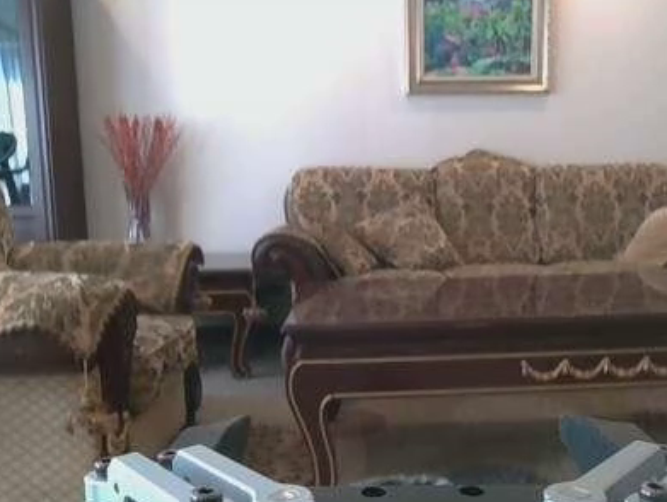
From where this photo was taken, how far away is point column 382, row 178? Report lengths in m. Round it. 3.60 metres
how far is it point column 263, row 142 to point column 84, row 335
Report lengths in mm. 2566 millimetres
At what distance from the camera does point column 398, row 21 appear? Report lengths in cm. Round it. 382 centimetres
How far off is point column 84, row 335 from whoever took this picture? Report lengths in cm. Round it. 144 centimetres
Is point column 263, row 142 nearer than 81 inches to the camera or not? no
